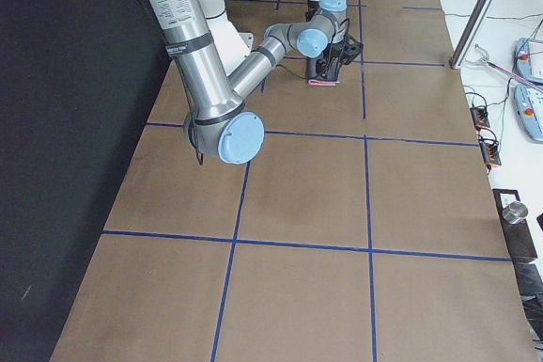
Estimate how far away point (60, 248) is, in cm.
100.4
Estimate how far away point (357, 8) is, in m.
1.683
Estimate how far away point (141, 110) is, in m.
1.428
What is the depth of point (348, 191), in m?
1.117
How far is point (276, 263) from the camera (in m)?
0.982
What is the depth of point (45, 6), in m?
0.839
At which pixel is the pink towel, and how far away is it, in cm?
(313, 82), 137.8 cm
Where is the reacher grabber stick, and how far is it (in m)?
(485, 60), 1.594 m
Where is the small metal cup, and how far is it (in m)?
(514, 212), 1.078 m
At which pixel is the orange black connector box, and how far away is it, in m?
(479, 115), 1.381 m
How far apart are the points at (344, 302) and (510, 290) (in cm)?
45.5
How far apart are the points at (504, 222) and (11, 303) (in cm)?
135.3
